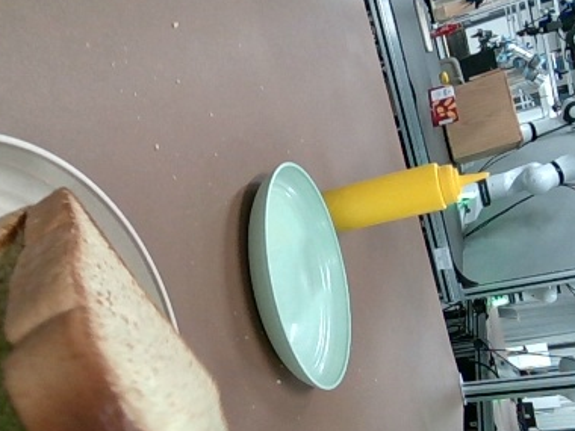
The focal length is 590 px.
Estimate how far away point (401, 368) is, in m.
0.920
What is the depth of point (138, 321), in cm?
13.7
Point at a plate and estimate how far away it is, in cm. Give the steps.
Pixel: (298, 279)
Edges: (277, 169), (320, 387)
Span in the image = √((320 − 277)² + (387 − 169)²) = 222 px
True span ≈ 19.4 cm
Distance = focal length × true span ÷ span in the image = 590 × 19.4 ÷ 222 = 51.6 cm
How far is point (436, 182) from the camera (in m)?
0.579
